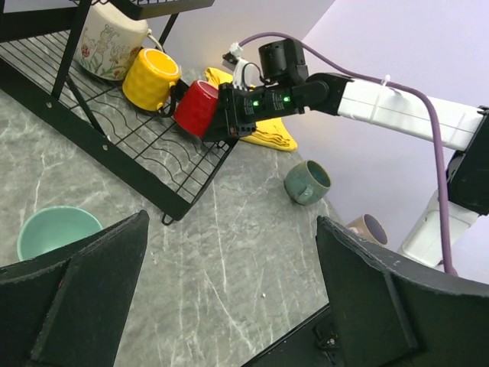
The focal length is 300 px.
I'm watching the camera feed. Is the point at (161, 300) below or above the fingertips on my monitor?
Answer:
below
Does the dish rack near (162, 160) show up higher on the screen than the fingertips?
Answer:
yes
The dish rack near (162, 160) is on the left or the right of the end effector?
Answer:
left
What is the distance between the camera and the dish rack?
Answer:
56.7 cm
